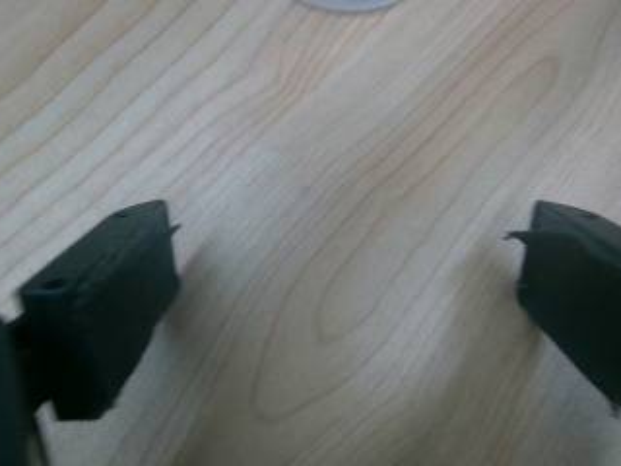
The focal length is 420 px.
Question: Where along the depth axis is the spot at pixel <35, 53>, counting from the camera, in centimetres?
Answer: 12.5 centimetres.

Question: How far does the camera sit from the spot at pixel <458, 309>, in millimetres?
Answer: 98 millimetres.

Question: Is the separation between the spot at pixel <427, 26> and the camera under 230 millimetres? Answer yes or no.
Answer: Yes.

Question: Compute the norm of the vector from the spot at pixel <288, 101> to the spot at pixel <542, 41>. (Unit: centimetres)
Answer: 7.7 centimetres.

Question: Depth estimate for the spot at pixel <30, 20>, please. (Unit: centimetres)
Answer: 12.9 centimetres.

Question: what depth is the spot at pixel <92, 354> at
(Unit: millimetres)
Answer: 62 millimetres.

